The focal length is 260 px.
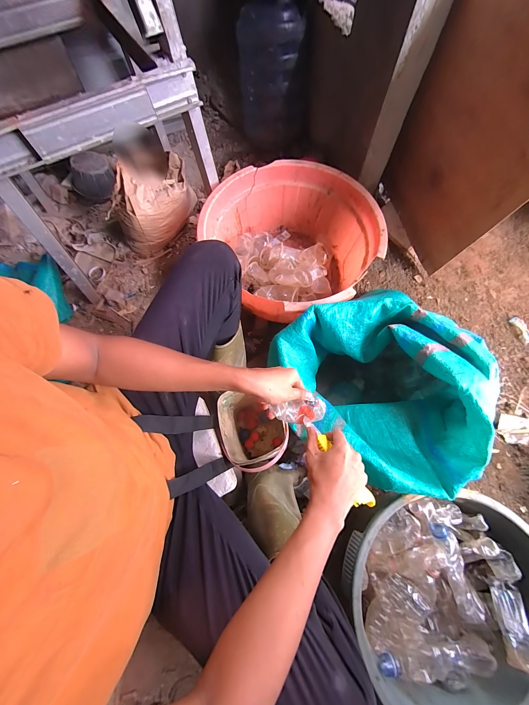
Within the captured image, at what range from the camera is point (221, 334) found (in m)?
0.572

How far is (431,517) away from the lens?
21.76 inches

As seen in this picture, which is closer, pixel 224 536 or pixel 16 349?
pixel 16 349

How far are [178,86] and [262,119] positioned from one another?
0.639 metres

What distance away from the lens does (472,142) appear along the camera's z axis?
2.296ft

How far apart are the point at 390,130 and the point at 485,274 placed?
639 mm

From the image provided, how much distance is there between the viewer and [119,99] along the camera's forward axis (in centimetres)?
57.7

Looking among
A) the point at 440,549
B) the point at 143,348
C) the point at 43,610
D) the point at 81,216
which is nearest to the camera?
the point at 43,610

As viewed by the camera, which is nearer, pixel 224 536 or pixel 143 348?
pixel 143 348

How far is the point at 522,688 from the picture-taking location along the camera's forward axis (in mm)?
524

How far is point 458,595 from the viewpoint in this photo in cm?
54.6

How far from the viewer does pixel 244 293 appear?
70.8 cm

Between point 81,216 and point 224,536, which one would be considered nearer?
point 224,536

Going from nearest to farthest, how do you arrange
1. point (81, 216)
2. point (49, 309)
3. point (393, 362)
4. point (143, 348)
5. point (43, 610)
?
point (43, 610) → point (49, 309) → point (143, 348) → point (393, 362) → point (81, 216)

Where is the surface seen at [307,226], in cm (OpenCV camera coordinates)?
(17.0, -50.1, 102.5)

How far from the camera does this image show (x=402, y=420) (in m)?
0.601

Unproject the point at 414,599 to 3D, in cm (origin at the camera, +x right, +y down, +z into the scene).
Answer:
(32.4, 53.4, 55.5)

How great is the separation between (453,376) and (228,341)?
469 millimetres

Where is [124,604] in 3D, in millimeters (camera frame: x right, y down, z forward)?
(-138, 248, 253)

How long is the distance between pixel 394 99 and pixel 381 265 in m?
0.479

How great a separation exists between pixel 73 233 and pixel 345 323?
1230 mm

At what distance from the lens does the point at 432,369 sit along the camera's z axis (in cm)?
54.5

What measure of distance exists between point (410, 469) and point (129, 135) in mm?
1711
